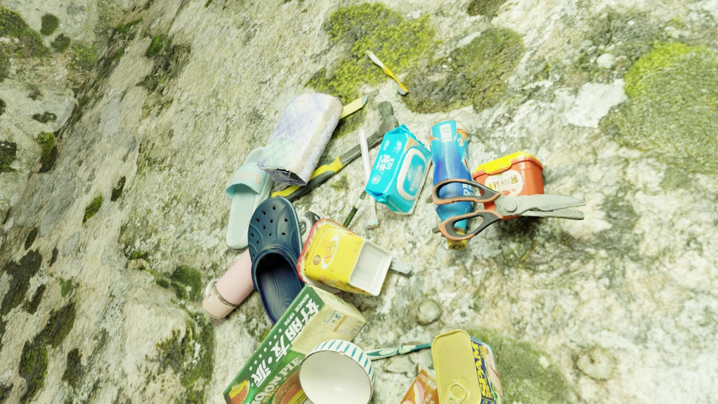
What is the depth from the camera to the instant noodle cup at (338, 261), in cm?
85.4
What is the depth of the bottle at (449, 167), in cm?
82.3
